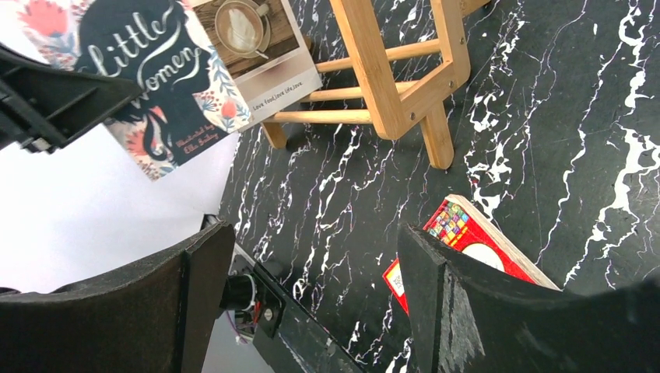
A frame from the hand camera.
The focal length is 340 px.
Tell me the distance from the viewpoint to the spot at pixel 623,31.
10.7 inches

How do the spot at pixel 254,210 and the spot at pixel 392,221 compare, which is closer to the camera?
The spot at pixel 392,221

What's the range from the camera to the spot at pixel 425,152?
15.6 inches

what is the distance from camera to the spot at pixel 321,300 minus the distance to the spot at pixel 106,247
-9.7 inches

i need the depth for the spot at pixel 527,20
13.1 inches

